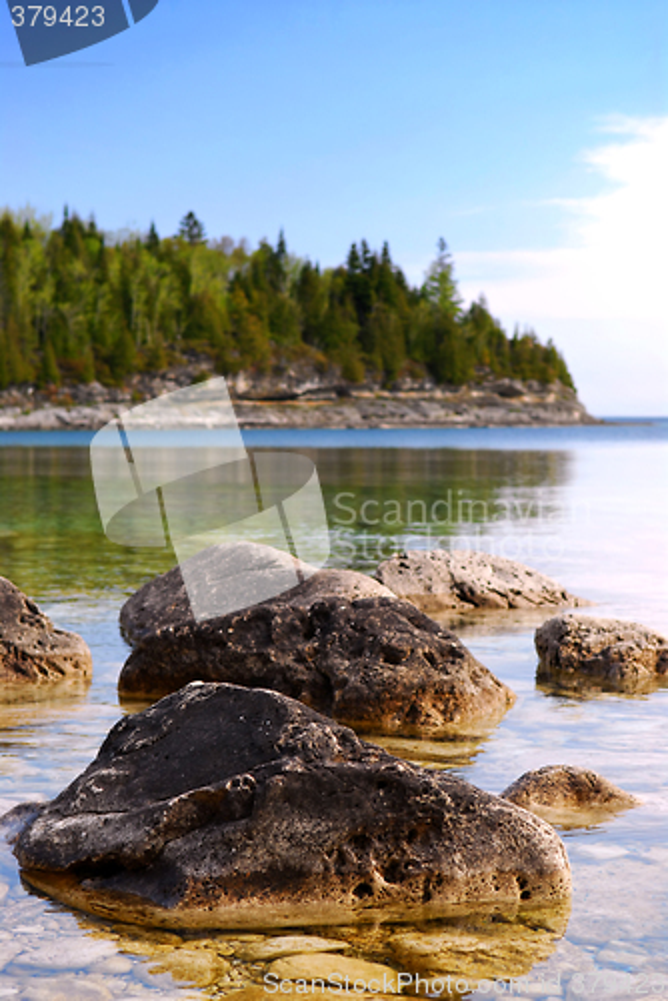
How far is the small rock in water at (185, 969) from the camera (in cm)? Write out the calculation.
Edges: (151, 965), (229, 969)
Physical span ≈ 29.5 cm
Span in pixels = √((229 - 151)² + (969 - 965)²) = 78 px
Focal length ≈ 1020 px
Depth = focal length × physical span / span in pixels = 1020 × 29.5 / 78 = 385.8 cm
